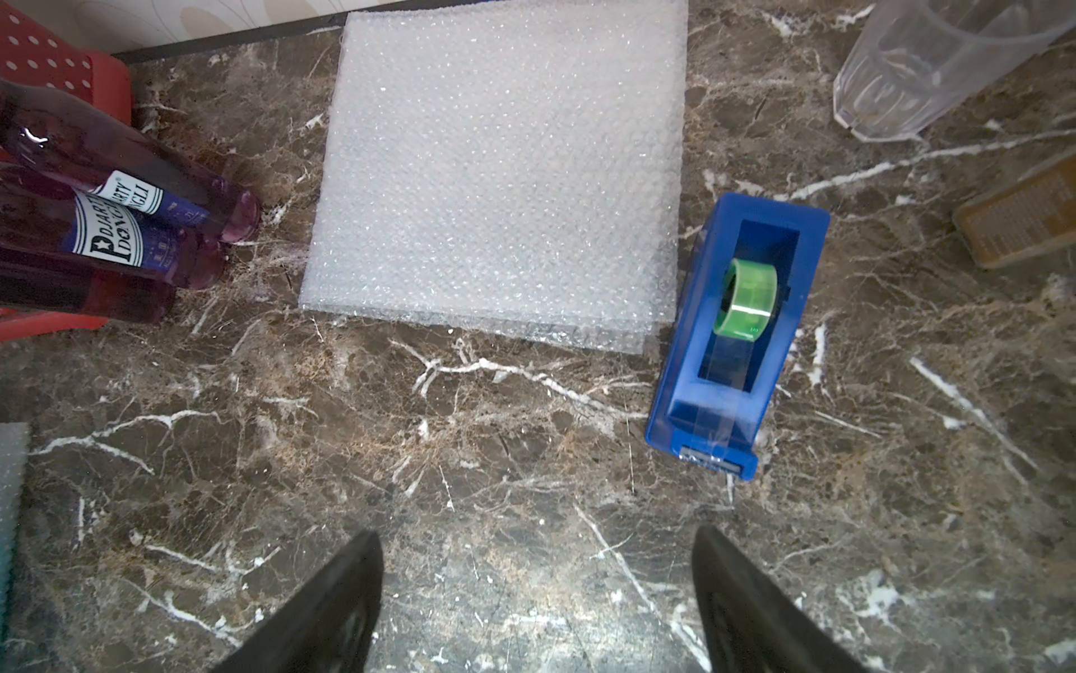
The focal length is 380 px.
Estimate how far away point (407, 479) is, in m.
0.30
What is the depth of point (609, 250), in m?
0.28
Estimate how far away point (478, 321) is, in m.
0.30
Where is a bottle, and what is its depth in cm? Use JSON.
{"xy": [136, 244], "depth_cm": 29.8}
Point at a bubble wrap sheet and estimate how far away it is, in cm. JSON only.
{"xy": [499, 204], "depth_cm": 31.1}
